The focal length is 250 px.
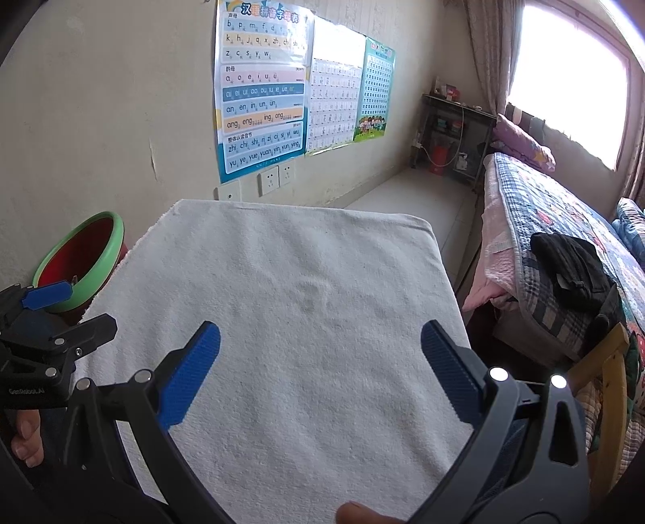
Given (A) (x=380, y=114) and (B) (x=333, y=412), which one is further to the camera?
(A) (x=380, y=114)

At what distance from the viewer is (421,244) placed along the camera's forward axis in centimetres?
41.6

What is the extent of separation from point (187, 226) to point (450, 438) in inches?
19.72

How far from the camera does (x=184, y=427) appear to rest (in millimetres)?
165

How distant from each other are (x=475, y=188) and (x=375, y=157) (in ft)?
3.658

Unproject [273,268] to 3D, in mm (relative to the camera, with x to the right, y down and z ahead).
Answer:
(-67, 22, 346)

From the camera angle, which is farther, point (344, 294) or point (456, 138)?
point (456, 138)

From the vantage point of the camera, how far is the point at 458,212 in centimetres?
151.6

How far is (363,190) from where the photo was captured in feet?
4.969

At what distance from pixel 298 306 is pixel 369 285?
0.102 meters

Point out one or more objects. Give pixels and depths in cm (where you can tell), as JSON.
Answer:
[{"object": "black garment", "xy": [572, 262]}, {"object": "dark shelf", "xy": [451, 129], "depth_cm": 189.4}, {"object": "patterned quilt", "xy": [544, 210]}]

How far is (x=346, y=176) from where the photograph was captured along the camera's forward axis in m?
1.277

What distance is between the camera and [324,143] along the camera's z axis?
98.7 centimetres

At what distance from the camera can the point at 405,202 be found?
5.032ft

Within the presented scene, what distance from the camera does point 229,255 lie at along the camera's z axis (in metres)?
0.358

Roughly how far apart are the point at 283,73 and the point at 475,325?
2.803 ft

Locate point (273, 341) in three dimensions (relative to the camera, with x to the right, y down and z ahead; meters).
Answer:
(-0.052, 0.097, 0.256)

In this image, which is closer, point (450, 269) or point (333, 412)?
point (333, 412)
